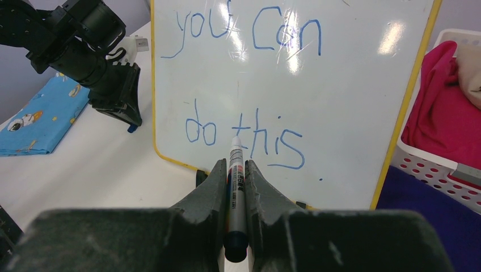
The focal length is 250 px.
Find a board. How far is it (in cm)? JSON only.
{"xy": [287, 73], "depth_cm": 29.0}
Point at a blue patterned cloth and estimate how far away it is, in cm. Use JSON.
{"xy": [34, 131], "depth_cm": 55.1}
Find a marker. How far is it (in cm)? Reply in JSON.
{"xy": [236, 241], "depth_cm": 9.2}
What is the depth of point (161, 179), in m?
0.421
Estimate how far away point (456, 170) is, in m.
0.265
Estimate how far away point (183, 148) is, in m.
0.396
